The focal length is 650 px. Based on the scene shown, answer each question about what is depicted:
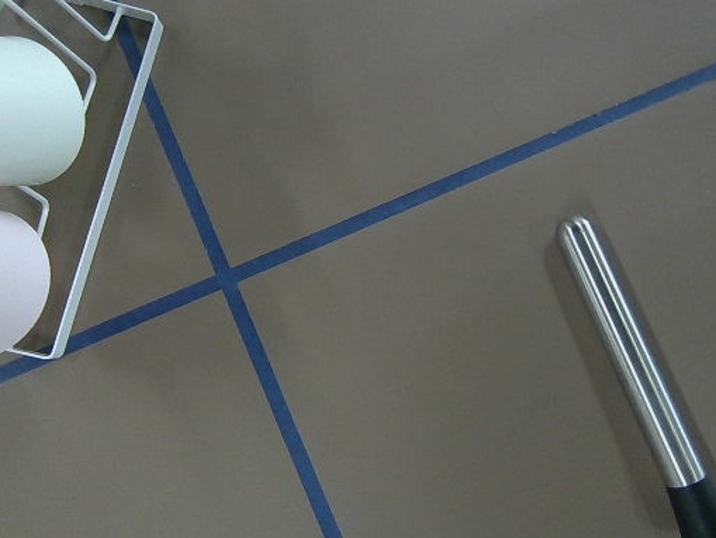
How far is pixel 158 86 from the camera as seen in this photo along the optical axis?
1.413 feet

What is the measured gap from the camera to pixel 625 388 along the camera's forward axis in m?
0.40

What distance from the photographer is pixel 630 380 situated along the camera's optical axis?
39.8cm

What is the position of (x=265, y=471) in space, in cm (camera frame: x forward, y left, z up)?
(40.4, 5.7, -12.4)

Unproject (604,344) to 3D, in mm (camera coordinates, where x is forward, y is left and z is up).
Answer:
(411, -156, -48)

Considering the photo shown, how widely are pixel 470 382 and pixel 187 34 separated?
0.29 meters

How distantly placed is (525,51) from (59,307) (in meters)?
0.34

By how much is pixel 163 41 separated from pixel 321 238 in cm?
16.7

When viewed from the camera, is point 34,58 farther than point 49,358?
No

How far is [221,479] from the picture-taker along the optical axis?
1.323 feet

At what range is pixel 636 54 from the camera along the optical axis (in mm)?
437

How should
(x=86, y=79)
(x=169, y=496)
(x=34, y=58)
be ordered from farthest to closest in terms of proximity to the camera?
(x=86, y=79) → (x=169, y=496) → (x=34, y=58)

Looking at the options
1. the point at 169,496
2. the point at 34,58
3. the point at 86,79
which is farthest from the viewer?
the point at 86,79

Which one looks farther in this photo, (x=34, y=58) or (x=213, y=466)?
(x=213, y=466)

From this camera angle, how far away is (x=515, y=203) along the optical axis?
42.5 centimetres

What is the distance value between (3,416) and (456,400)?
278mm

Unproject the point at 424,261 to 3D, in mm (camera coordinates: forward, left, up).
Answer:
(420, -43, 5)

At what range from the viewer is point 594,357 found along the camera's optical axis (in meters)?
0.41

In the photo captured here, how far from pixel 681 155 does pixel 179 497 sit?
39.0 cm

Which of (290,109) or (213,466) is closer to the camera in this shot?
(213,466)

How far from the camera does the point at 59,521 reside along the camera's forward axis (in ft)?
1.31

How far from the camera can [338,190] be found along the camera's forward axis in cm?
42.4

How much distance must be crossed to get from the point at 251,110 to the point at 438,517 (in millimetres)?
284
